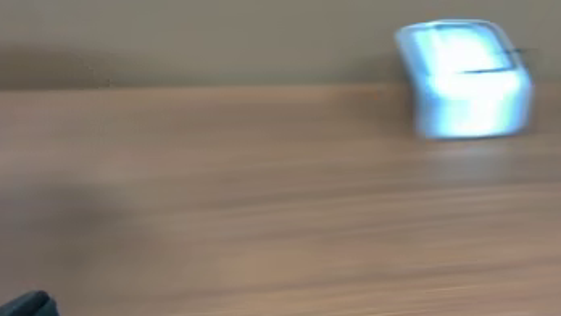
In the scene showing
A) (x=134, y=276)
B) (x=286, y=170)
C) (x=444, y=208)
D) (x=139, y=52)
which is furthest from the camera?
(x=139, y=52)

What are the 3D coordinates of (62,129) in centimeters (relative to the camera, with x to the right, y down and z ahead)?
(-20.8, -2.8, 51.7)

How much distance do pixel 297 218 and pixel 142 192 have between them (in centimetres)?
12.8

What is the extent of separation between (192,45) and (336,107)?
18.4 centimetres

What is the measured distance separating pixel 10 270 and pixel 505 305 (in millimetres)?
323

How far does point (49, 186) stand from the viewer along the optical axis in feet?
1.442

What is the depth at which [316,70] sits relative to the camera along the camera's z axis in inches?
25.23

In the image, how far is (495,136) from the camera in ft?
1.715

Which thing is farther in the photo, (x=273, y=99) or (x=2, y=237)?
(x=273, y=99)

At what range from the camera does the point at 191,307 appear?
0.332m

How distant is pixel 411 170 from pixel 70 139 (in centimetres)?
31.7

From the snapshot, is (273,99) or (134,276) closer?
(134,276)

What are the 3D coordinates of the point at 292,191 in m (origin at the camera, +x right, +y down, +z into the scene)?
(0.011, 0.027, 0.439)

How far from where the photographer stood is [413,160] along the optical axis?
0.481m

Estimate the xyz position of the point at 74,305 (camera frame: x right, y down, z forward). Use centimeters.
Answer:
(-12.4, 9.0, 33.4)

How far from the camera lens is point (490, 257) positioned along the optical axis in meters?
0.370

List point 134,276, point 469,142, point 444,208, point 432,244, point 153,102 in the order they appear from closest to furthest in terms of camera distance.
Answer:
1. point 134,276
2. point 432,244
3. point 444,208
4. point 469,142
5. point 153,102

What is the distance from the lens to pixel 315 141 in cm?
50.7

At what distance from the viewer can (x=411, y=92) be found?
607 millimetres

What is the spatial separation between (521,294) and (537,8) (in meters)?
0.424

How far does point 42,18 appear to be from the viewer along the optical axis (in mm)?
584

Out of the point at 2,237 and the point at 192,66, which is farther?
the point at 192,66

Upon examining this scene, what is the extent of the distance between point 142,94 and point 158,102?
0.091 ft
